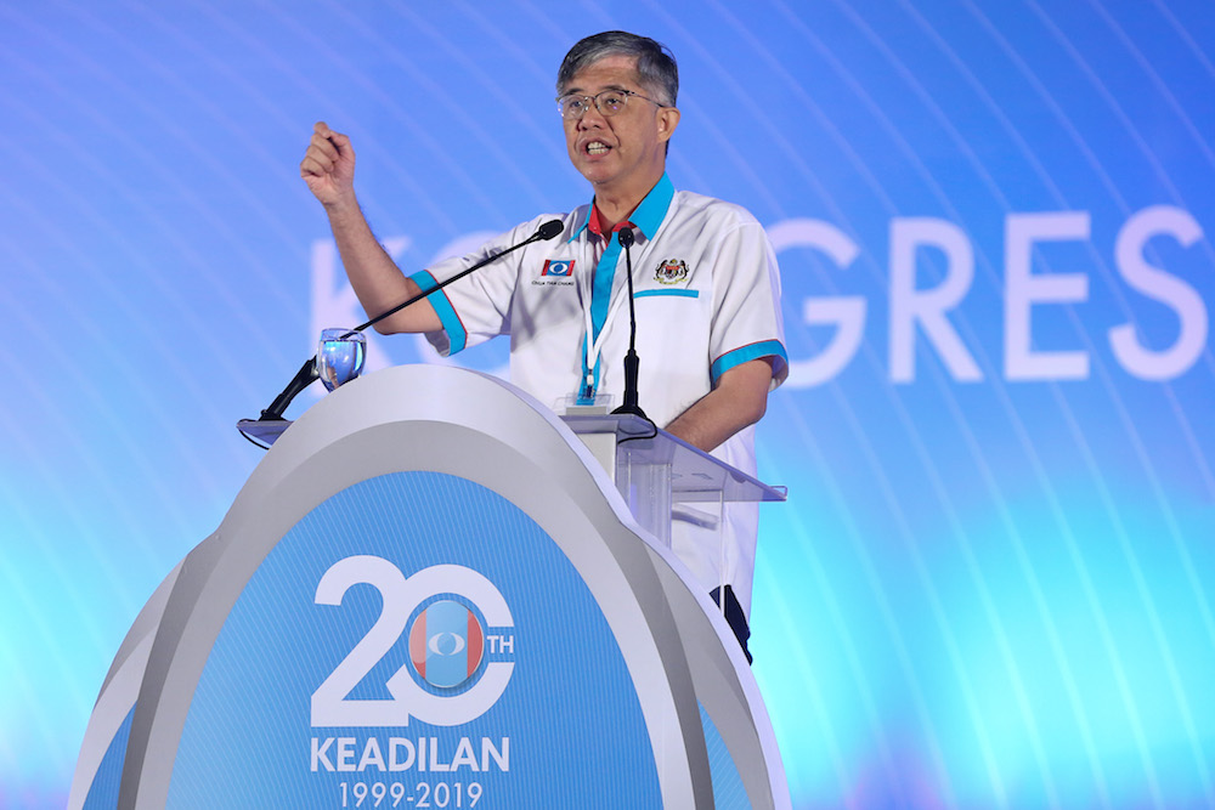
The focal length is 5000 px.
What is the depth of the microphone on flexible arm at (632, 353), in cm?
845.2
